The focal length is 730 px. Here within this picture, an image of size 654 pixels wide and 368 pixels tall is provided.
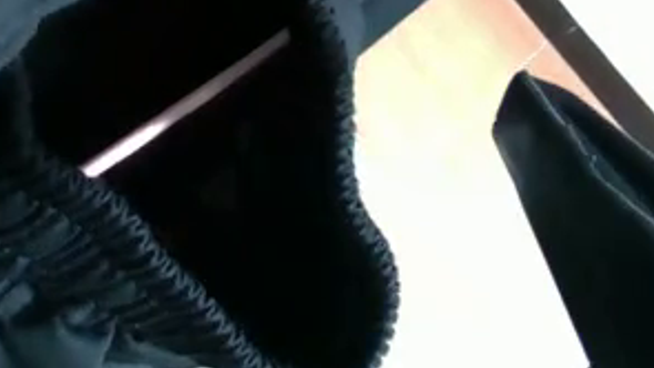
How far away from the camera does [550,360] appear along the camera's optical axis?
59.28 inches

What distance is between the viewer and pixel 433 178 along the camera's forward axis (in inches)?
58.55

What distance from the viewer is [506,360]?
1.463 metres

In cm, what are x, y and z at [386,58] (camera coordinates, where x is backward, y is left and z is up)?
(-150.6, -11.3, 25.8)

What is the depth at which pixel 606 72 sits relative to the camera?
1.646m

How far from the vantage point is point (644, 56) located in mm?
1578

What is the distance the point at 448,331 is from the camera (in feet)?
4.677

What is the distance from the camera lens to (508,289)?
1.503 metres

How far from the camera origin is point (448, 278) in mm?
1451

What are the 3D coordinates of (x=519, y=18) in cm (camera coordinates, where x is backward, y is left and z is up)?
(-167.9, -41.2, 36.9)

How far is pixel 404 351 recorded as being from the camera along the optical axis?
54.20 inches

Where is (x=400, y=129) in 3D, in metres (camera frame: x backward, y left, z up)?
(-1.480, -0.135, 0.111)
